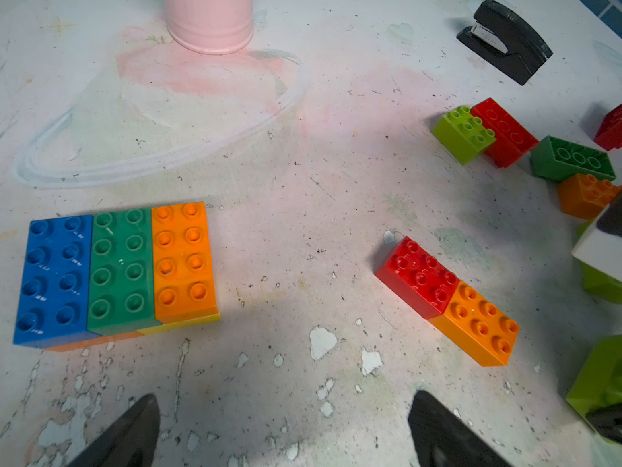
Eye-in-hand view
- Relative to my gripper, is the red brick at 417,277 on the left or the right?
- I'm going with right.
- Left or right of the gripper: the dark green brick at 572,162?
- It's right for the dark green brick at 572,162.
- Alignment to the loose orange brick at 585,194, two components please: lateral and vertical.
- Translate 27.3 cm to the right and 1.3 cm up.
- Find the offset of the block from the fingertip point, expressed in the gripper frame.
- Move 9.0 cm to the left, 0.7 cm up and 6.3 cm forward.
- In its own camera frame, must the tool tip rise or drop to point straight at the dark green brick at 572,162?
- Go up to aim at the dark green brick at 572,162.
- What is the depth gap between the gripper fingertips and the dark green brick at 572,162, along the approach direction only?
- Something like 20.5 cm.
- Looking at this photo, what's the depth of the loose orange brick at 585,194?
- The loose orange brick at 585,194 sits about 24.6 cm away.
